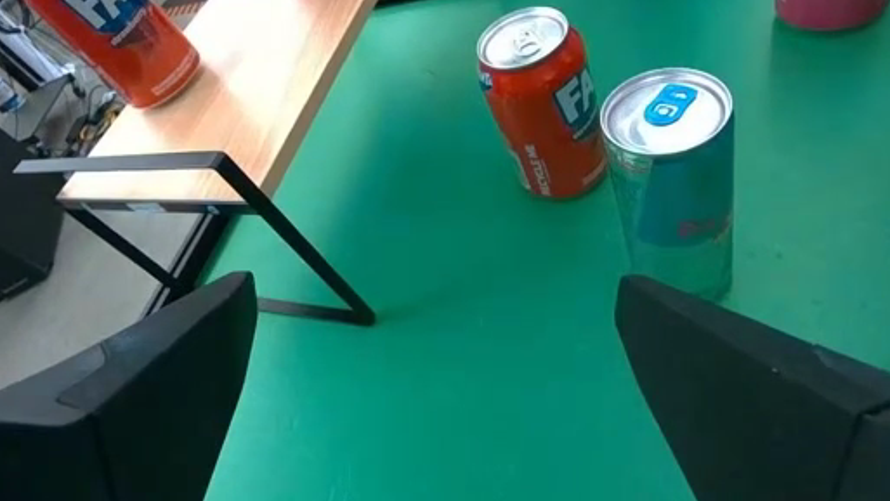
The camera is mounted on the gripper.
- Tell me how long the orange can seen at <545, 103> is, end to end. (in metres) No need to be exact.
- 0.13 m.
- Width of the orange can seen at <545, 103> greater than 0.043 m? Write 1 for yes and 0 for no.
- 1
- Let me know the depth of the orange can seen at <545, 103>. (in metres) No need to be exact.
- 0.33 m.
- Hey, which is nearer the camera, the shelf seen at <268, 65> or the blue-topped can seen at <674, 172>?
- The blue-topped can.
